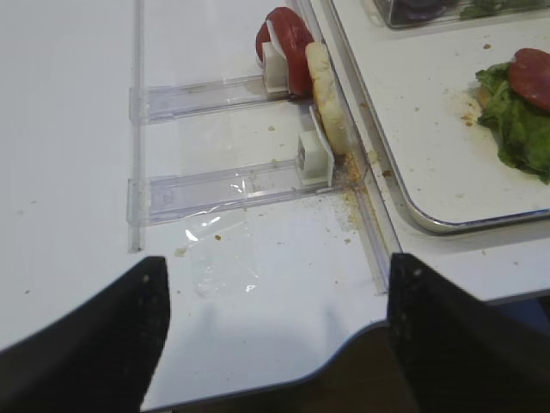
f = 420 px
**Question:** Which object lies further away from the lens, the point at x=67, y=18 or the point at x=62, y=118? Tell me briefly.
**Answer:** The point at x=67, y=18 is further away.

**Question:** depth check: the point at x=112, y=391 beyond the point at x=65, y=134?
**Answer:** nope

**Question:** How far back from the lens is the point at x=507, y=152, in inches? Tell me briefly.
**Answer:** About 13.2 inches from the camera.

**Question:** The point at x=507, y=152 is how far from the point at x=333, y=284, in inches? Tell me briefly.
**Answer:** It's about 7.0 inches.

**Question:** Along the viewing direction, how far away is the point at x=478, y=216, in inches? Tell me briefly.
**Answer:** 12.1 inches from the camera.

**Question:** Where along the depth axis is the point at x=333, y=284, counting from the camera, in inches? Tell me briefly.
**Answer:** Approximately 11.2 inches.

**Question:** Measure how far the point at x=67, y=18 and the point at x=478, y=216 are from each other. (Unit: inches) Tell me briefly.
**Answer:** Just about 17.7 inches.

